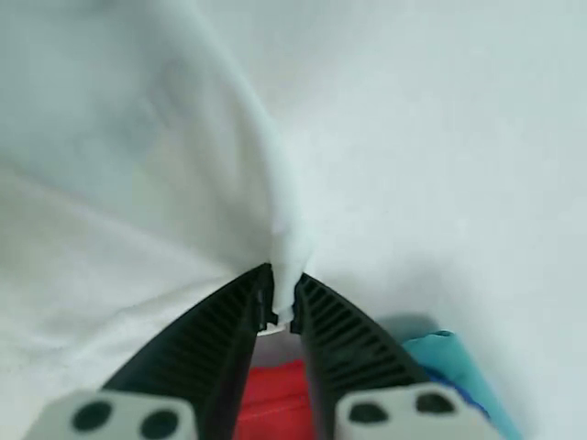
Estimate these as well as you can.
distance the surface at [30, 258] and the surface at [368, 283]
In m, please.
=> About 0.156 m, straight-line.
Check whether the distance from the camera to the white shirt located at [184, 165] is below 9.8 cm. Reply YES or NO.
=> NO.
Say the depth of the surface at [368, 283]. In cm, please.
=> It's about 20.5 cm away.
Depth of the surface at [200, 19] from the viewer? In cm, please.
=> 15.8 cm or so.
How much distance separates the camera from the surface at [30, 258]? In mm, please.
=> The surface at [30, 258] sits about 186 mm away.
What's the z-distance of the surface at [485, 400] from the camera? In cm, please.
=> 20.9 cm.
